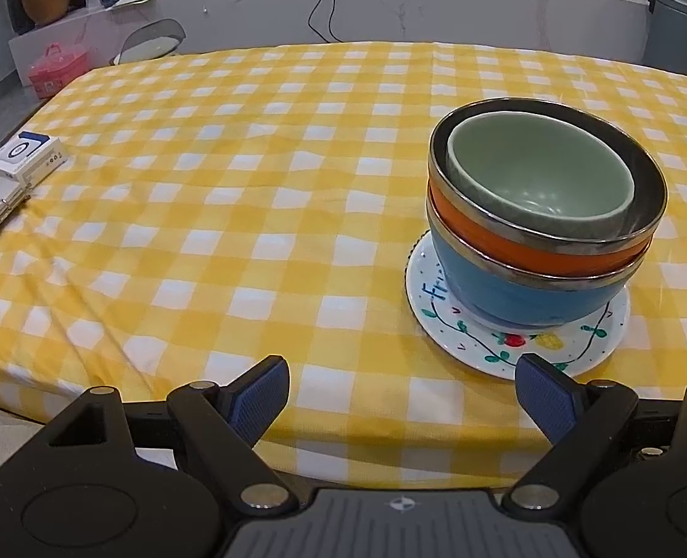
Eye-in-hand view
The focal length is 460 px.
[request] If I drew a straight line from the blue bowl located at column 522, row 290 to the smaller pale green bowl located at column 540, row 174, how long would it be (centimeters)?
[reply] 7.8 centimeters
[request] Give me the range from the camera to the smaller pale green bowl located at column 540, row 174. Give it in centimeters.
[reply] 23.7 centimeters
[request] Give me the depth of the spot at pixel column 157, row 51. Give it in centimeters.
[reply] 138.3 centimeters
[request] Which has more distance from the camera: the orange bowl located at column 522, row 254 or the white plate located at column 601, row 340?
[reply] The white plate
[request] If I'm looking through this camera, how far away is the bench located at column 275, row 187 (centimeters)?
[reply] 39.7 centimeters
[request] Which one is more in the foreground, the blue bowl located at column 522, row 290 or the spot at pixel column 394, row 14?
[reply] The blue bowl located at column 522, row 290
